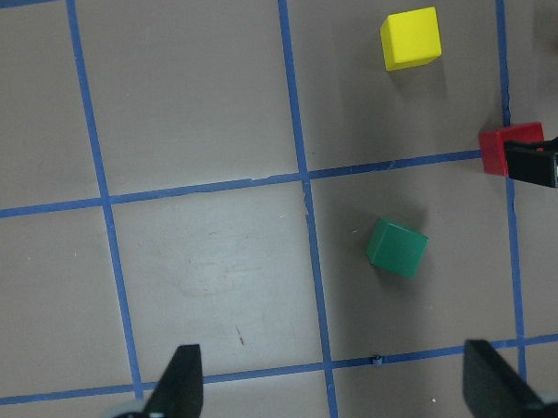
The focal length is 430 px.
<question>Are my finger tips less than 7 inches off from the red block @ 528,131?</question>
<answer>nope</answer>
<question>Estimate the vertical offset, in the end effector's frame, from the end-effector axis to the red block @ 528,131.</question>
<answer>up by 3.7 inches</answer>
